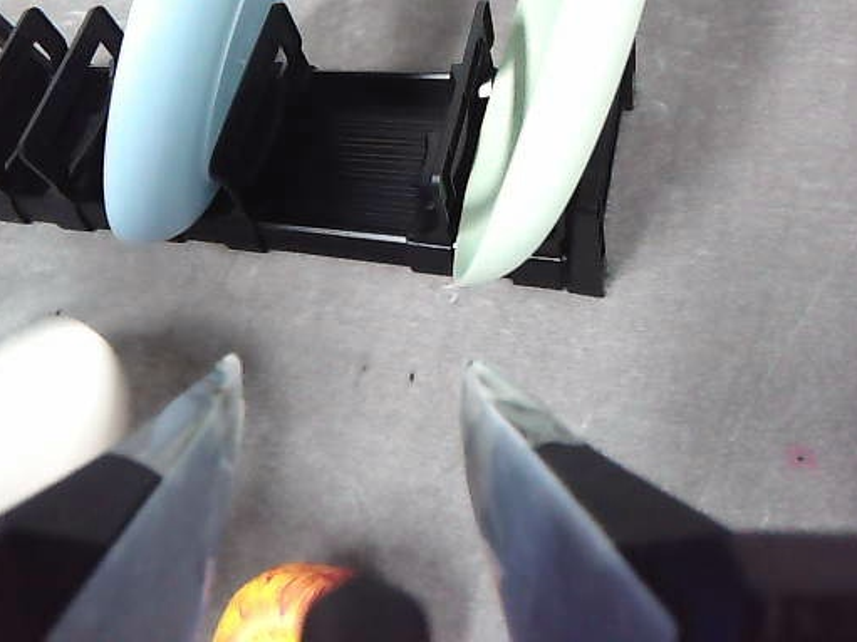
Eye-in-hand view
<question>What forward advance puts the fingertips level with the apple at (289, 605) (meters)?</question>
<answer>That'd be 0.087 meters.</answer>
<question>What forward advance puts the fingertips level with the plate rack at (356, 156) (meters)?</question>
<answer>That'd be 0.300 meters.</answer>
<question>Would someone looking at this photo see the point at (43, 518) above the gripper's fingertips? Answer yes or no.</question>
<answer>No.</answer>
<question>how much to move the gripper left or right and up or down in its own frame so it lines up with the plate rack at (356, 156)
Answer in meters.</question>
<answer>It's 0.003 meters right and 0.039 meters down.</answer>
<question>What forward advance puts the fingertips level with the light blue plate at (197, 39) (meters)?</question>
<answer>That'd be 0.172 meters.</answer>
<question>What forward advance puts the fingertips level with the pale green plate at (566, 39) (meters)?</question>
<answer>That'd be 0.098 meters.</answer>
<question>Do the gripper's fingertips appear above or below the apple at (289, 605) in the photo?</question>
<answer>The gripper's fingertips appear above the apple at (289, 605) in the photo.</answer>
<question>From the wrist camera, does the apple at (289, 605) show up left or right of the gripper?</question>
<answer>The answer is left.</answer>
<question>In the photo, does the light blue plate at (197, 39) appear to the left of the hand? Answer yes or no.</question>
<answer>Yes</answer>
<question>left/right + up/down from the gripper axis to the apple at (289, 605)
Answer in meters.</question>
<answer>Move 0.022 meters left and 0.145 meters down.</answer>
